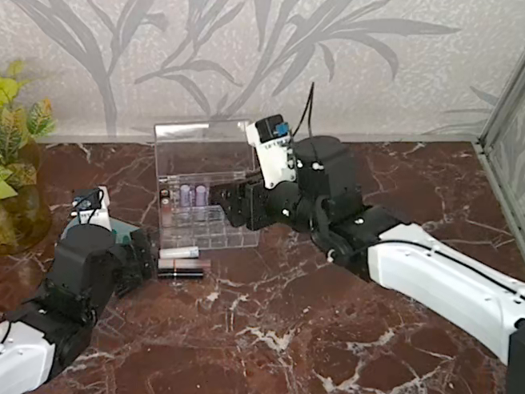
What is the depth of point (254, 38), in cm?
109.5
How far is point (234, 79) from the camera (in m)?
1.171
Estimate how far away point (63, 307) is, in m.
0.677
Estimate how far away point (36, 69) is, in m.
1.141
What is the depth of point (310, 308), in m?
0.987
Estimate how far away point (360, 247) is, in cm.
63.7
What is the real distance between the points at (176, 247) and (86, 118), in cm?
37.1
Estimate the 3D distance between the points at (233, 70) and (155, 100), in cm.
17.1
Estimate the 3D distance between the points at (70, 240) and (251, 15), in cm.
59.5
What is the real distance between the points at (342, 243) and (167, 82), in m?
0.616
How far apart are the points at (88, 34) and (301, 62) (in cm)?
40.9
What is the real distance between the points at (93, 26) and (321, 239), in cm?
61.5
